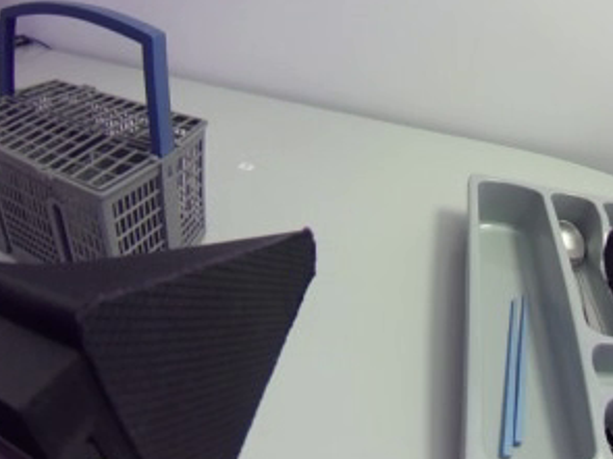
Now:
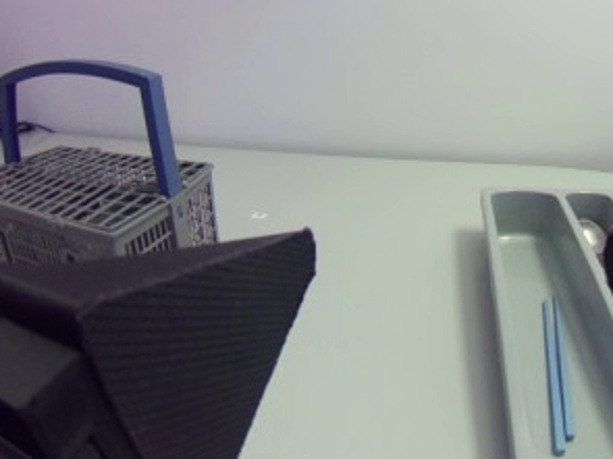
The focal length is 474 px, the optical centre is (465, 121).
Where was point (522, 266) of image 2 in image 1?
[498, 259]
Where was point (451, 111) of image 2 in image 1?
[451, 83]
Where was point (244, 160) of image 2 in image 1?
[238, 106]
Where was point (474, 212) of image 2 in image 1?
[459, 195]
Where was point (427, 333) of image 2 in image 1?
[396, 316]
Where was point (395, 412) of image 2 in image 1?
[357, 394]
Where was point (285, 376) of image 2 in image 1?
hidden
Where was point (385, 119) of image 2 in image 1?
[384, 82]
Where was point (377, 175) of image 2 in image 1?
[368, 138]
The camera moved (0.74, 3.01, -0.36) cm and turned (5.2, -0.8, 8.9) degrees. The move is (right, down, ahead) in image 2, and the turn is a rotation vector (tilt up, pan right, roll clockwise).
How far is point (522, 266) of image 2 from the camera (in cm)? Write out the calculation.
In image 1: (498, 259)
Lens distortion: too large to triangulate
Estimated depth ≈ 46.6 cm
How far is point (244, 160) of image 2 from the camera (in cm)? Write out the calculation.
In image 1: (238, 106)
Lens distortion: too large to triangulate
Estimated depth ≈ 72.9 cm
